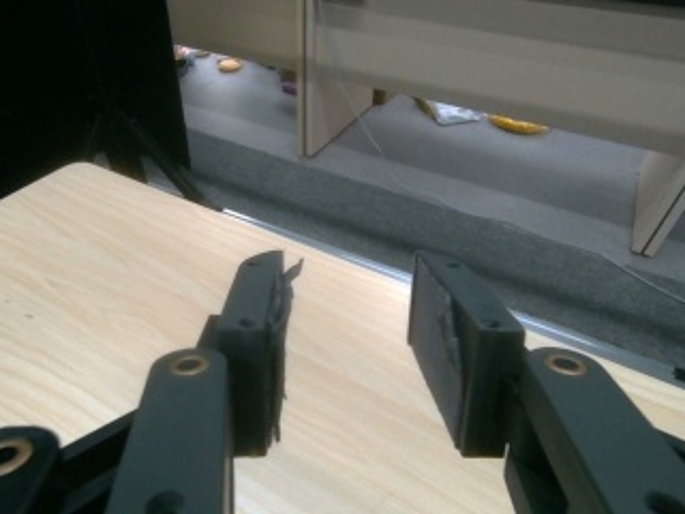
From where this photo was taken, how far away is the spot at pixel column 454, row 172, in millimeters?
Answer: 1757 mm.
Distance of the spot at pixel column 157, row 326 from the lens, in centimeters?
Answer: 38.5 cm.
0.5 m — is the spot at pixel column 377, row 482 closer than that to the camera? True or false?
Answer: True.
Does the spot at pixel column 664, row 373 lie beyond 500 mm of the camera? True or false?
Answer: True.
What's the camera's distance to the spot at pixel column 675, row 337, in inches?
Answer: 48.5 in.
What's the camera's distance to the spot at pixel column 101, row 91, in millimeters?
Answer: 1291 mm.
